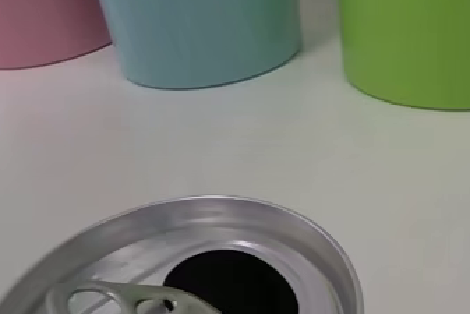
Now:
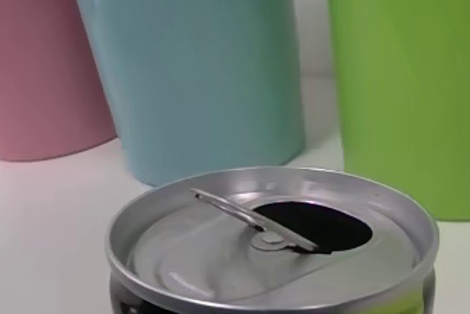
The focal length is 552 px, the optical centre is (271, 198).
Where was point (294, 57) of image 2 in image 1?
out of view
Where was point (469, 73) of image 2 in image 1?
out of view
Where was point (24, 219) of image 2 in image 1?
[19, 121]
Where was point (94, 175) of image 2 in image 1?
[87, 80]
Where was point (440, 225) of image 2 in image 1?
[441, 116]
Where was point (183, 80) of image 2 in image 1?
out of view
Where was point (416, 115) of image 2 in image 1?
[421, 0]
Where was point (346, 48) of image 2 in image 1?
out of view
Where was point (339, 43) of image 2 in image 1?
out of view
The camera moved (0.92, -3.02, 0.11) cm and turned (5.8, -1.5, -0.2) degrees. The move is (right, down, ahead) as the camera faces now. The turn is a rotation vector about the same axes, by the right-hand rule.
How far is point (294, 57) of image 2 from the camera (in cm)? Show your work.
Match in image 1: out of view, so can't triangulate
Depth ~ 41.3 cm
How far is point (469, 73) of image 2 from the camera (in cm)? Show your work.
Match in image 1: out of view, so can't triangulate
Depth ~ 27.8 cm
